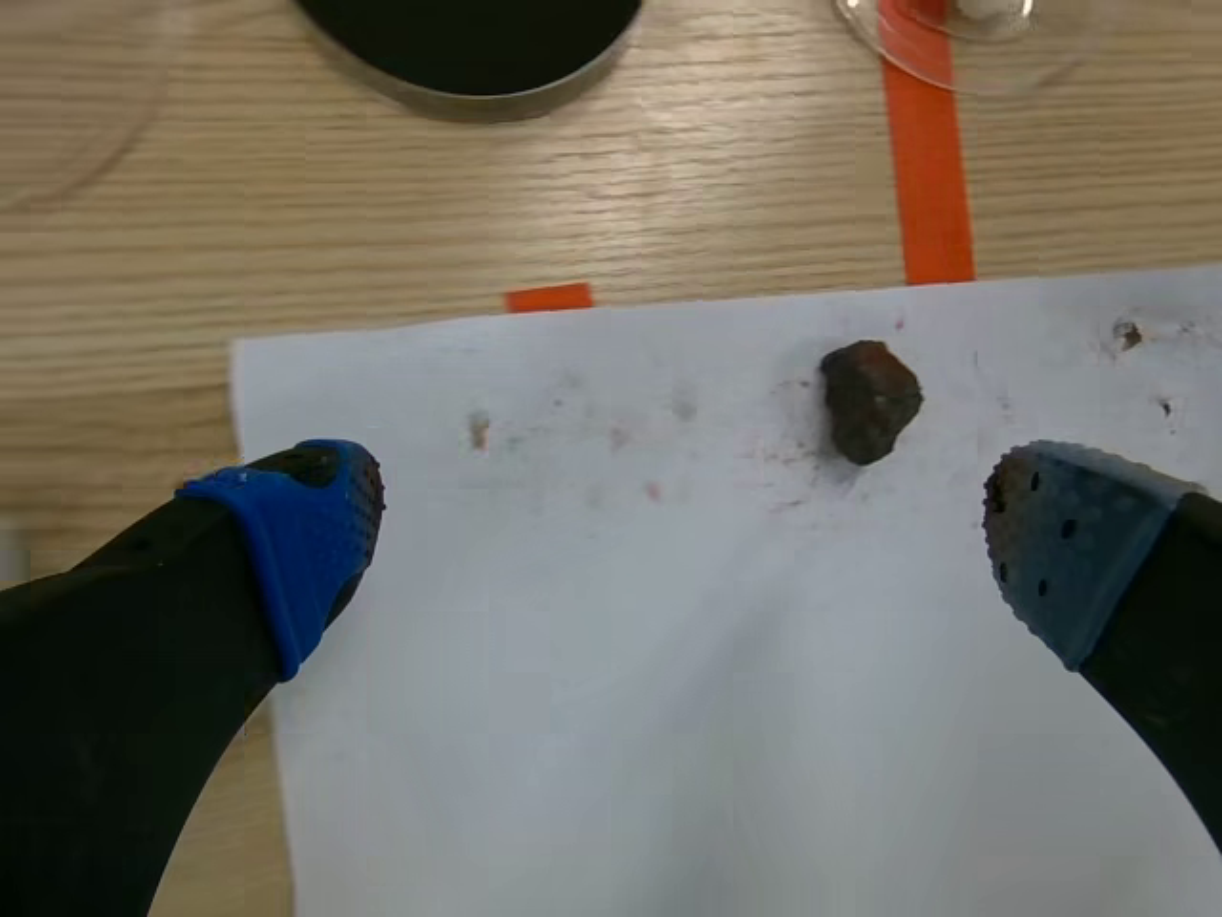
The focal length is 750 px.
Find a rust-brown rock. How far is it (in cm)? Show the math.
Pixel: (875, 400)
Edges: (862, 340), (884, 455)
Span in pixels = sqrt((884 - 862)**2 + (455 - 340)**2) = 117 px
Physical span ~ 2.7 cm
Distance from the camera = focal length * physical span / span in pixels = 750 * 2.7 / 117 = 17.3 cm
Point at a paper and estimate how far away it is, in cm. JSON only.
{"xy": [659, 660], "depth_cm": 17.8}
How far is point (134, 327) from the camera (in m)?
0.159
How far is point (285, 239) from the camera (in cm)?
16.5
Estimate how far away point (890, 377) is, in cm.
17.2
